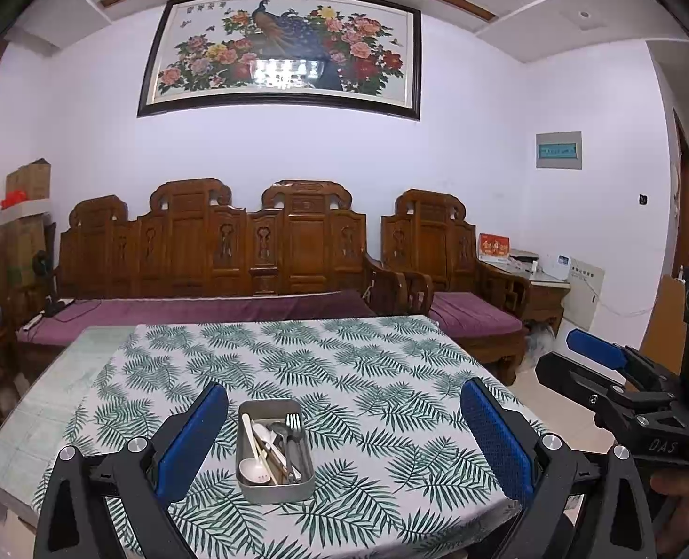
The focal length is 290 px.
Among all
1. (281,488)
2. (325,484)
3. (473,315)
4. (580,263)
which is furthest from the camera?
(580,263)

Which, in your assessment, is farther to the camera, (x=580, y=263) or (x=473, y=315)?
(x=580, y=263)

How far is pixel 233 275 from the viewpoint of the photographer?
5.115 ft

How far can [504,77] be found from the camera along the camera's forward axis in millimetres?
1663

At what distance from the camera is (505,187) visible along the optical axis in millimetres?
1933

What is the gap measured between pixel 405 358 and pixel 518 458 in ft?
2.571

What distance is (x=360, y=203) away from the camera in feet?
5.733

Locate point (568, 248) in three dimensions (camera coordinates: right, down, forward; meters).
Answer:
(1.599, -0.256, 1.608)

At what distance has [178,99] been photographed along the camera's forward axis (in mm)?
1313

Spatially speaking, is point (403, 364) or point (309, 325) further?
point (309, 325)

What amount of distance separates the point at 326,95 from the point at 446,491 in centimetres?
190.5

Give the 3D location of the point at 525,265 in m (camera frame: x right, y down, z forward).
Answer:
(1.336, -0.129, 1.848)

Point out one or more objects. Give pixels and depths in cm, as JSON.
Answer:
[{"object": "fork", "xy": [292, 425], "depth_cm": 51.3}, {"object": "grey metal tray", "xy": [274, 488], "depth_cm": 33.1}, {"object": "leaf-print tablecloth", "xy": [355, 376], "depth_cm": 71.8}, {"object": "carved wooden sofa", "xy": [232, 264], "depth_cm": 156.3}, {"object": "armchair", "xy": [449, 273], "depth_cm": 185.2}, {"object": "white spoon", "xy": [253, 470], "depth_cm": 38.2}]

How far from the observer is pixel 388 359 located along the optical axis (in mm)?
806

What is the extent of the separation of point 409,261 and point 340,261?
1.474 feet

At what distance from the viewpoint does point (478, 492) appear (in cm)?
36.1

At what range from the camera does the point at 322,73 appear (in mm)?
1465

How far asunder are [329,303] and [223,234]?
73.1cm
